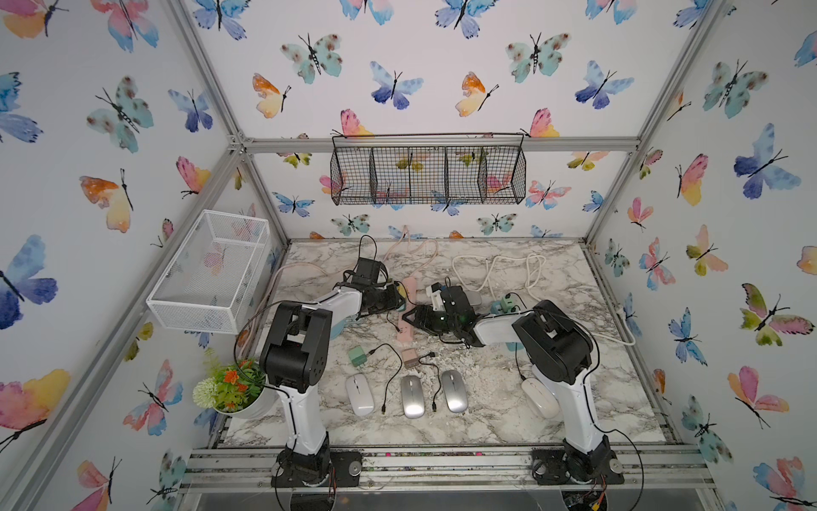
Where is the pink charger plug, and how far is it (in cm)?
(410, 357), 91.2 cm
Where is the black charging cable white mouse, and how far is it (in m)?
(384, 407), 0.845 m
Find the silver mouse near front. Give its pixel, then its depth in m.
(412, 391), 0.849 m
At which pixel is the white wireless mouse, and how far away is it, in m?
(360, 394), 0.846 m
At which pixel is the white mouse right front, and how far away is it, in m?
(540, 397), 0.844 m
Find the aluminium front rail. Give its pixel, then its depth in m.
(651, 469), 0.762 m
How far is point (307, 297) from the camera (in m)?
1.071
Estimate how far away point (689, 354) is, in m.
0.808
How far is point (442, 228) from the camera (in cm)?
123.6
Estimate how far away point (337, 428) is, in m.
0.819
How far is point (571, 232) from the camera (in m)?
1.259
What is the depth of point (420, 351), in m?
0.946
